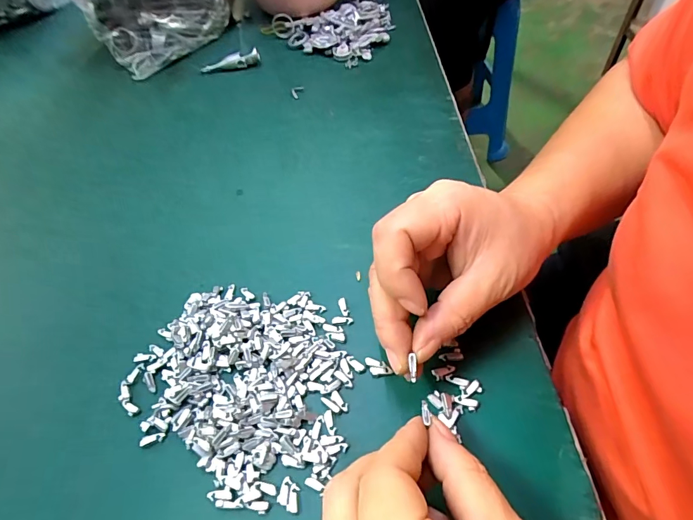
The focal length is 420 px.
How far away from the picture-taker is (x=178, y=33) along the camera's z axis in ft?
1.539

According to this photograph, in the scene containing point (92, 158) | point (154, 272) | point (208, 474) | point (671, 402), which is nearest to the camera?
point (671, 402)

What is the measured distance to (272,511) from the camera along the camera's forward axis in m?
0.199

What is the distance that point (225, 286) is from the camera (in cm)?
28.0

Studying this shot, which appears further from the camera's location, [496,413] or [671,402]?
[496,413]

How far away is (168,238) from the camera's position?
31.3 centimetres

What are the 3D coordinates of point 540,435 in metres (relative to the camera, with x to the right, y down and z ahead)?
(0.097, 0.089, 0.211)

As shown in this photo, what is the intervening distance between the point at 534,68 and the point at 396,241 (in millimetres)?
1667

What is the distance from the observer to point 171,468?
0.704ft

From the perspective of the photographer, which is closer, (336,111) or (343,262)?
(343,262)

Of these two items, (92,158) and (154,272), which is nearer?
(154,272)

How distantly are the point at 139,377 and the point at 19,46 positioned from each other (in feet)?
1.740

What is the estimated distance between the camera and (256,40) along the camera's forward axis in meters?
0.485

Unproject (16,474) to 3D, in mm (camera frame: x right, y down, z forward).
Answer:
(-173, 112, 219)

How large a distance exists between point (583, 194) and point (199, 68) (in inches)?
16.12

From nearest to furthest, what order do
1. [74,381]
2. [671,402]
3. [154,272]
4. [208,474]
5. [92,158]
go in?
1. [671,402]
2. [208,474]
3. [74,381]
4. [154,272]
5. [92,158]

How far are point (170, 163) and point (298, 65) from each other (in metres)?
0.184

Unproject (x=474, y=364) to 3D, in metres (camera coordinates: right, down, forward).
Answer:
(0.071, 0.058, 0.233)

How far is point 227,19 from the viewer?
49.9 cm

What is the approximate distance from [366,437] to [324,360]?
47 mm

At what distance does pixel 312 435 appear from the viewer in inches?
8.55

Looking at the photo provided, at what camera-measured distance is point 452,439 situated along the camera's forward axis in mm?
174

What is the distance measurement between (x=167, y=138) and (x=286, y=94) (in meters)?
0.122
